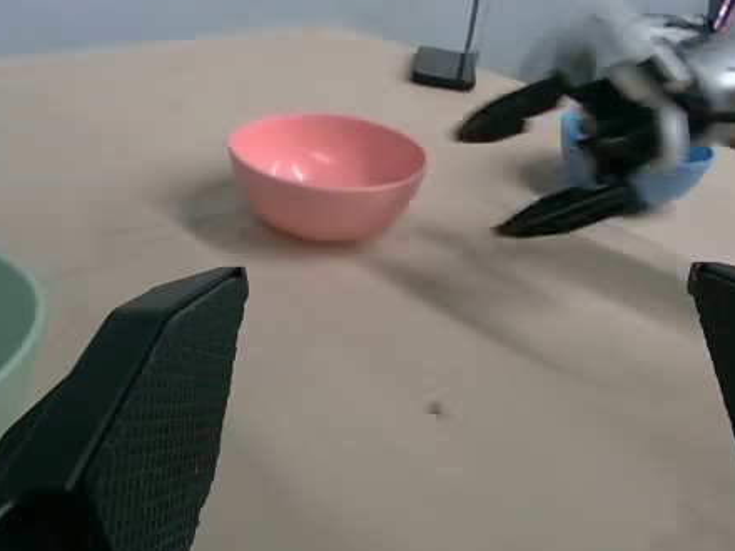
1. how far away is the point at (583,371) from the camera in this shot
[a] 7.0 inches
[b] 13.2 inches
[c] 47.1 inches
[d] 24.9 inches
b
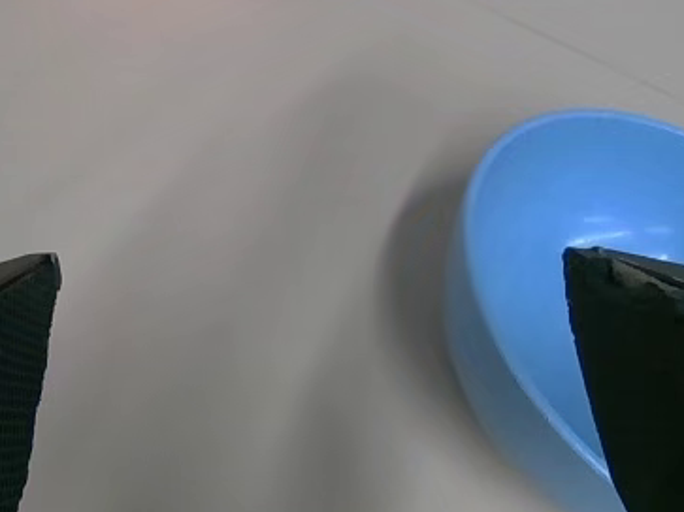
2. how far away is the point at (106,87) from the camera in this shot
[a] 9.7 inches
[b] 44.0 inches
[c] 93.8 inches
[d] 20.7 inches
a
